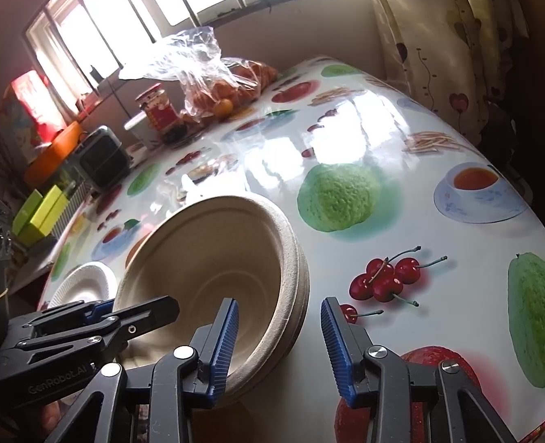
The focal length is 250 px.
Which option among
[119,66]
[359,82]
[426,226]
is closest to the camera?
[426,226]

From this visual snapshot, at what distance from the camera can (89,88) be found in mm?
617

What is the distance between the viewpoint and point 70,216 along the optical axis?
1.839 ft

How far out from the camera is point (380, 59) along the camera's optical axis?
1.910ft

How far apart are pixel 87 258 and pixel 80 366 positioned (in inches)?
13.88

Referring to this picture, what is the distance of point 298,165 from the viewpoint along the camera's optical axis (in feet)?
0.859

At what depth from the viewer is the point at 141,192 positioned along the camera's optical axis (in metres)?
0.391

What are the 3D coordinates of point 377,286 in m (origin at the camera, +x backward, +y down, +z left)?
(-0.144, 0.040, -0.066)

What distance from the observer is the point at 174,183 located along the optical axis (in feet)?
1.166

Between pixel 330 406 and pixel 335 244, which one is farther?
pixel 335 244

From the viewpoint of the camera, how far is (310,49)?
0.574m

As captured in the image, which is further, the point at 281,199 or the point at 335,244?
the point at 281,199

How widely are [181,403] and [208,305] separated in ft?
0.377

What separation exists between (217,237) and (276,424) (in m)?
0.126

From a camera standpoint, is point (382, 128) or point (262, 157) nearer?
point (382, 128)

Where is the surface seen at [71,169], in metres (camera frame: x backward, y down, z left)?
(-0.636, -0.190, 0.679)

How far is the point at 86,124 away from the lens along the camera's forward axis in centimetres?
67.1

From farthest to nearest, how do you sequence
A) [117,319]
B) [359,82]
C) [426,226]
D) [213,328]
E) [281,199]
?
[359,82], [281,199], [426,226], [117,319], [213,328]

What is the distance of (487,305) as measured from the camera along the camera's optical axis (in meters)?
0.100

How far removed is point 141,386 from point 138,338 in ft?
0.283

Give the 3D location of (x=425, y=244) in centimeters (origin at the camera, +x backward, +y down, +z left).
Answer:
(-14.6, 1.4, -10.2)

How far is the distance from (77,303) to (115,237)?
0.210 m

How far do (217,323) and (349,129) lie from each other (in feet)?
0.839
